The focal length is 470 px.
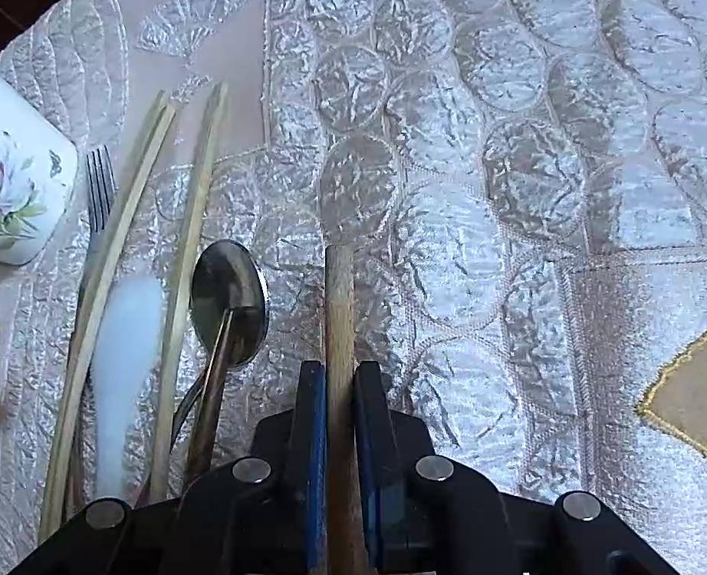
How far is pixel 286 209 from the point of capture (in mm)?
162

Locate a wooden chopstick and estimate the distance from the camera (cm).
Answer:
[341,311], 13.2 cm

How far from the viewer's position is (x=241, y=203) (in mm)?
172

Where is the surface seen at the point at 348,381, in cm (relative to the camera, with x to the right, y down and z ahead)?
(-0.1, 2.4, 12.1)

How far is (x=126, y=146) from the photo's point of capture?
0.219m

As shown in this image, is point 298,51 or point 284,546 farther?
point 298,51

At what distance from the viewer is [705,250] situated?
0.322 ft

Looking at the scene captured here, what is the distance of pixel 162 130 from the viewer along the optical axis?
0.683 ft

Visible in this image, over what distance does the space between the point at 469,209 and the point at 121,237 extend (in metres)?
0.154

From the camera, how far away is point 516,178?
0.426 feet

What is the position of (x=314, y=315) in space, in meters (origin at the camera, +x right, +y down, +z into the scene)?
(-0.012, 0.008, 0.144)

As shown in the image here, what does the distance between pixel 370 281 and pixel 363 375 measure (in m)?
0.037

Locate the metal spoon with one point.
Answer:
(228, 295)

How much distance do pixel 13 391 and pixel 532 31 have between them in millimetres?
298

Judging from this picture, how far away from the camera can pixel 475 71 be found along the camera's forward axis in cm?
14.6

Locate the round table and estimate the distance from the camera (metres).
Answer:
(555, 20), 0.137 metres

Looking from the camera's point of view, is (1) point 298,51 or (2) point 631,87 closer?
(2) point 631,87

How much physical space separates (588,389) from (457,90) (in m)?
0.103

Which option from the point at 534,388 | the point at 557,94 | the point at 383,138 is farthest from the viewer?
the point at 383,138

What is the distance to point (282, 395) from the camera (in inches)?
5.51
